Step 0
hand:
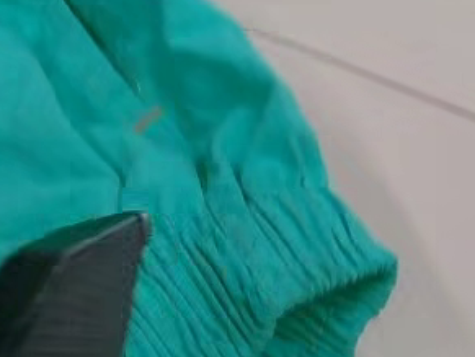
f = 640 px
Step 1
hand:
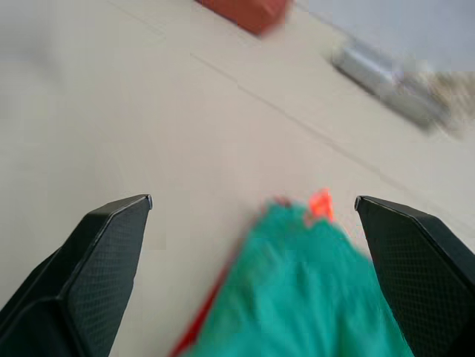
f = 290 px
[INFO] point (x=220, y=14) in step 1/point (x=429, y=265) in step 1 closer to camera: Point (x=429, y=265) in step 1
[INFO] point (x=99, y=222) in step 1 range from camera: 7.0 centimetres
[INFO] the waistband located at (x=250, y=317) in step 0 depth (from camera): 11.5 centimetres
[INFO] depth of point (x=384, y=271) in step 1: 8.4 centimetres
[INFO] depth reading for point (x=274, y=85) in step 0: 16.0 centimetres
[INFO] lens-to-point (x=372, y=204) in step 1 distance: 9.5 centimetres
